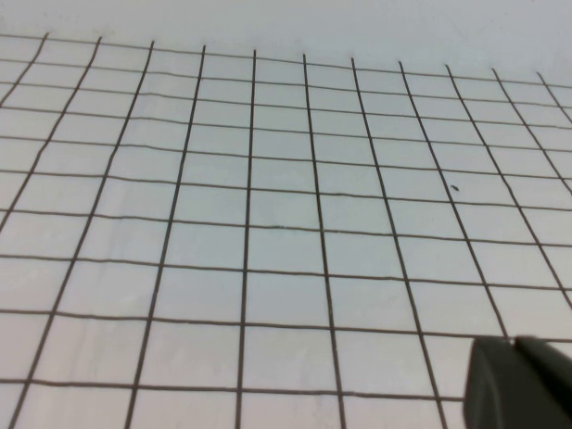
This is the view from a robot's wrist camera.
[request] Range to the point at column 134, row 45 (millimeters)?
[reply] 566
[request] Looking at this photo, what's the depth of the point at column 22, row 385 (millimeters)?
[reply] 288
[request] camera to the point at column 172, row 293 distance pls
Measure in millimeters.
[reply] 340
